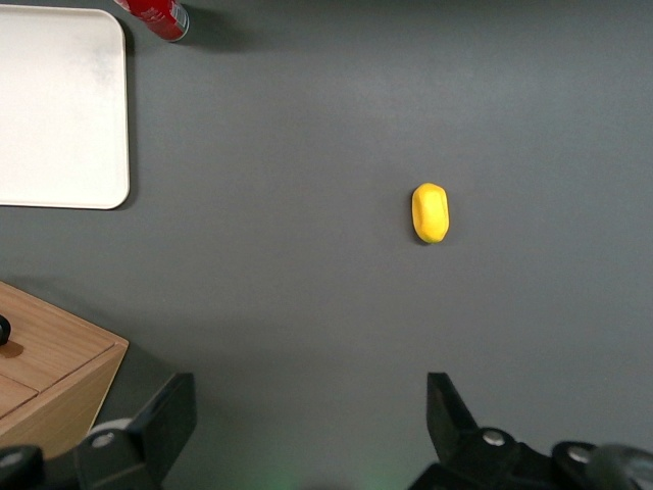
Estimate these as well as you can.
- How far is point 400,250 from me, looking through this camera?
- ~22.5 in.
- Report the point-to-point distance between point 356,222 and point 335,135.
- ~4.9 in.
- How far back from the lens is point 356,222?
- ~22.3 in.
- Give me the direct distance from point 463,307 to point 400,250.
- ~5.1 in.
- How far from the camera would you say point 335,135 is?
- ~21.6 in.
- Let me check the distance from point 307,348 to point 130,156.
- ~14.8 in.
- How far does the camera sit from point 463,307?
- ~23.1 in.
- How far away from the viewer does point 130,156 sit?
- ~21.6 in.
